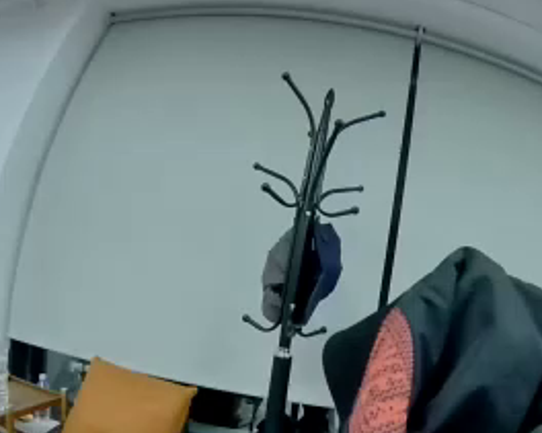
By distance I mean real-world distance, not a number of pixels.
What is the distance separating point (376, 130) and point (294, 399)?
1.175 meters

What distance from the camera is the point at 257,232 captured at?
4.138 ft

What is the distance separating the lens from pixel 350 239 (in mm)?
1196

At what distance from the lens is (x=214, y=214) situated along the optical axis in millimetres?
1318

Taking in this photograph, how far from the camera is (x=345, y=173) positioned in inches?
51.00

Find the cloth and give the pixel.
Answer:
(415, 413)

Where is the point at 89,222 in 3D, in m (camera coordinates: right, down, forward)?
(-0.815, -0.010, 1.414)

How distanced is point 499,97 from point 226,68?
1.343m

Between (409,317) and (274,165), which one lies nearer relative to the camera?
(409,317)

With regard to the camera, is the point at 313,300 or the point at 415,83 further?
the point at 415,83

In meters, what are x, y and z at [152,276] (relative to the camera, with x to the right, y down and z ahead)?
(-0.483, 0.220, 1.275)

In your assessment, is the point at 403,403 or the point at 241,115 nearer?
the point at 403,403

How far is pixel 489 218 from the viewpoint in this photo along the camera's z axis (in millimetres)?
1132

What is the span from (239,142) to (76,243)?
83.4cm

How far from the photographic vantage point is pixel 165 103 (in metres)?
1.561

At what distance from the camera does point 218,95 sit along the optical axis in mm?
1526

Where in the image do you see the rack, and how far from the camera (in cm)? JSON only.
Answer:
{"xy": [302, 251], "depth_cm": 79.9}

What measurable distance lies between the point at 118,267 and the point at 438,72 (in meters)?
1.719

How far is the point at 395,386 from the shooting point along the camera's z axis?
0.082m
